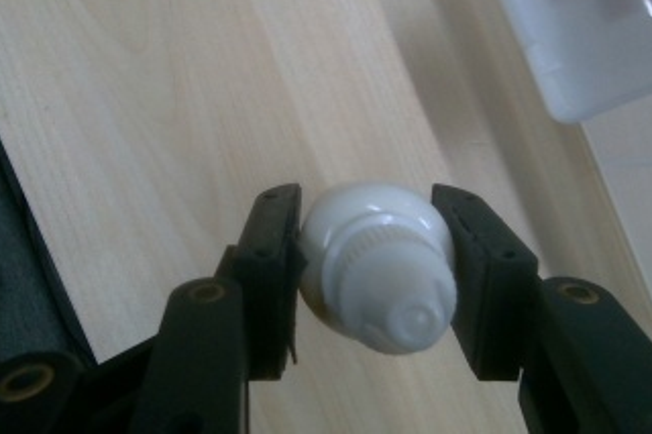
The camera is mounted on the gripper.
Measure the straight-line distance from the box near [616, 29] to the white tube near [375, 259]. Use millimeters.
90 mm
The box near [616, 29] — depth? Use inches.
4.3 in
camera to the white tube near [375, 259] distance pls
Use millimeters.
73 mm
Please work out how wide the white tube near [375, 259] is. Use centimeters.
2.7 cm
